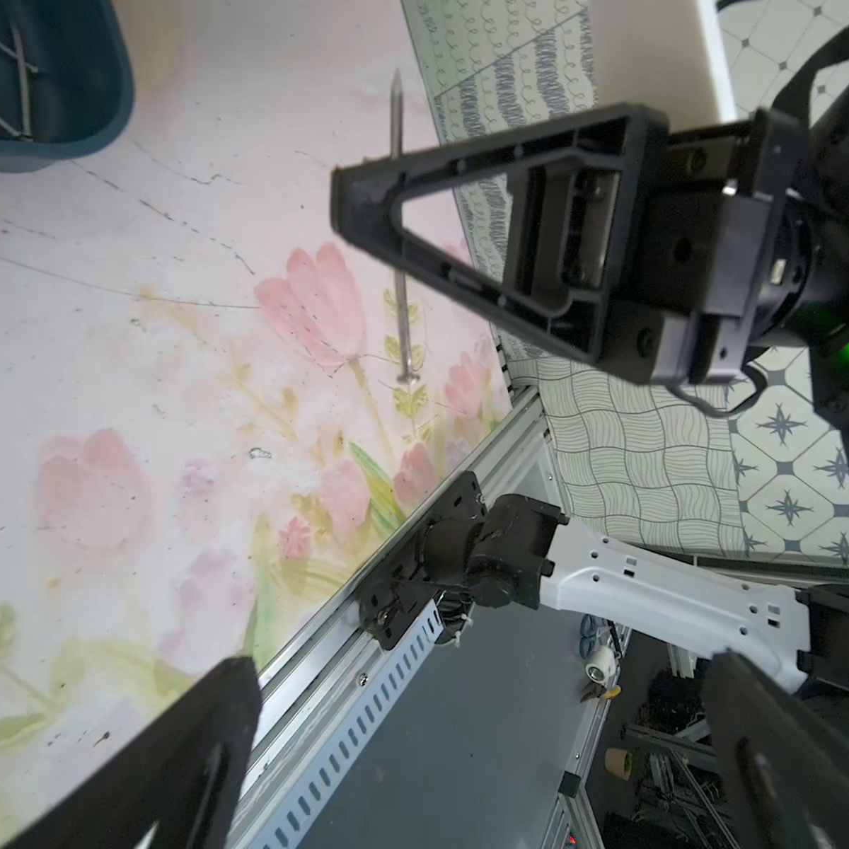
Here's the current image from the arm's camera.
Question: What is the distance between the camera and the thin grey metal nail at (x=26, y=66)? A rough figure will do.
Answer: 256 millimetres

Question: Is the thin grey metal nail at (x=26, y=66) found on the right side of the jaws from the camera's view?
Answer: nope

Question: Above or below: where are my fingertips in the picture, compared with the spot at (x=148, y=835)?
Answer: above

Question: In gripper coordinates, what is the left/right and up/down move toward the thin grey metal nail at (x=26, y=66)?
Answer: 245 millimetres left and 129 millimetres up

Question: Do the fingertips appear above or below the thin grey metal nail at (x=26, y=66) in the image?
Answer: below

